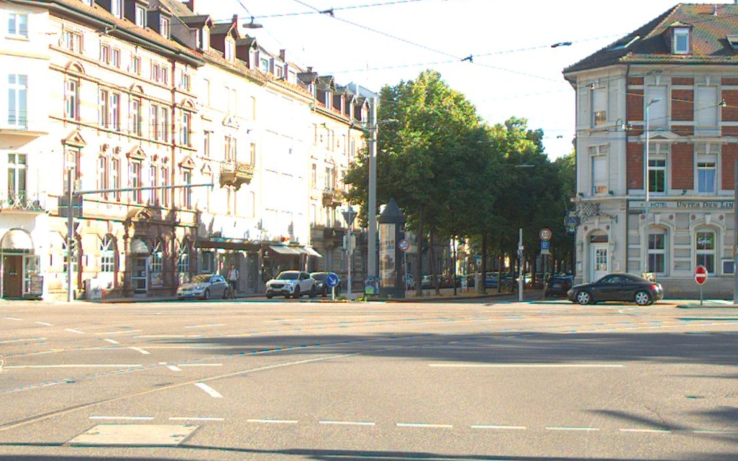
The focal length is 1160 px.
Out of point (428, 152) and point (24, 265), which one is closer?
point (24, 265)

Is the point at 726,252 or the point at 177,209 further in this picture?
the point at 177,209

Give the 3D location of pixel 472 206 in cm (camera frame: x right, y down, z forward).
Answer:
(622, -138, 6977)

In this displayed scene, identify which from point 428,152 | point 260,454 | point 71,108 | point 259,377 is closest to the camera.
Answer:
point 260,454

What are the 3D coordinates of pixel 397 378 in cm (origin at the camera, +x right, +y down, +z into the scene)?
(36, 180, 1481)

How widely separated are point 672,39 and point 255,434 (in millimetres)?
52109

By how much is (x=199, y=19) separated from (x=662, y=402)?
69.0 meters

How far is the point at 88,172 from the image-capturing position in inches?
2494

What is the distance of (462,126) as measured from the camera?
70492 millimetres

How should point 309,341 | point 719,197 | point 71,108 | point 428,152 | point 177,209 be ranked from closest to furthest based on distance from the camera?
point 309,341
point 719,197
point 71,108
point 428,152
point 177,209

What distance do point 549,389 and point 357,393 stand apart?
2.42 m

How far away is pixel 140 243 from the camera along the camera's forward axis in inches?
2690

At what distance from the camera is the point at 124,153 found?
67.6 metres

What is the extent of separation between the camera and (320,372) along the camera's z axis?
1529cm

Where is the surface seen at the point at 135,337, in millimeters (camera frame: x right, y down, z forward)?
(-4533, 1980, 22567)

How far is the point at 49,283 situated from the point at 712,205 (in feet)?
110

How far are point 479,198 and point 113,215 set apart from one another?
2143 cm

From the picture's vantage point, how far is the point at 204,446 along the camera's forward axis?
9187mm

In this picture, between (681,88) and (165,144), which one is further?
(165,144)

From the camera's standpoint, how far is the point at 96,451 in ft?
28.7

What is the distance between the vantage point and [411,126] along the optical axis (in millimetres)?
67986

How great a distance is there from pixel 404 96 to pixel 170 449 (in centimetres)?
6064

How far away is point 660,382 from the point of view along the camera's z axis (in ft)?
47.9
